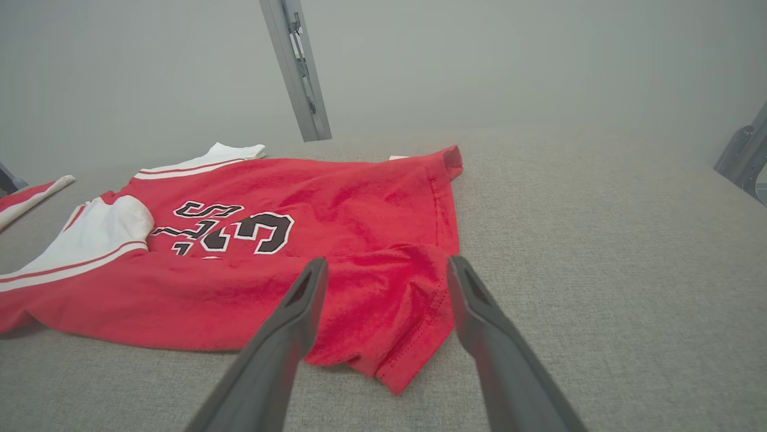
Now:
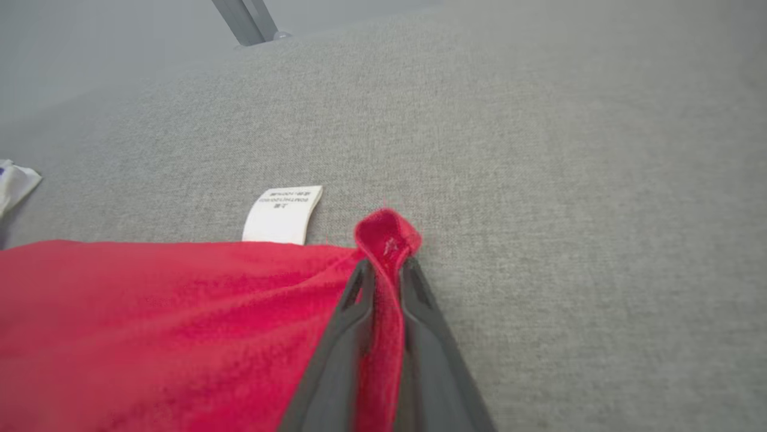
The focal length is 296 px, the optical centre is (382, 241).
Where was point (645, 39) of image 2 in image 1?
[538, 144]
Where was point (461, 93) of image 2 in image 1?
[466, 157]
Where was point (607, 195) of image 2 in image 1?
[523, 184]
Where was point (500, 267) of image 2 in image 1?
[488, 200]
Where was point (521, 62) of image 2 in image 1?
[489, 149]
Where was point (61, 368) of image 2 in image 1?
[313, 224]
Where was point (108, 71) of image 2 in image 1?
[193, 146]
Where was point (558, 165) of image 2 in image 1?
[506, 177]
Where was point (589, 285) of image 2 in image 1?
[518, 204]
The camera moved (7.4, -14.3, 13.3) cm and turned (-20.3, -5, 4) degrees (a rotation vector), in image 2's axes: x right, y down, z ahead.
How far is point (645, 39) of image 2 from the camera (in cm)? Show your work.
Match in image 1: (538, 144)
Lens distortion: too large to triangulate
Depth by eye ~ 13.4 cm
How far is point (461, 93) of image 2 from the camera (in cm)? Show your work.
Match in image 1: (466, 157)
Lens distortion: small
Without the rotation = (466, 157) rotated by (20.3, 5, -4) degrees = (503, 11)
Parallax in y = 11 - 93 = -82 px
Pixels from centre = 11 - 241 = -230 px
Depth = (focal length * move down - pixels from centre * move ahead) / parallax = (296 * (-14.3) - (-230) * 13.3) / (-82) = (-4232.8 - (-3059)) / (-82) = -1173.8 / (-82) = 14.3 cm
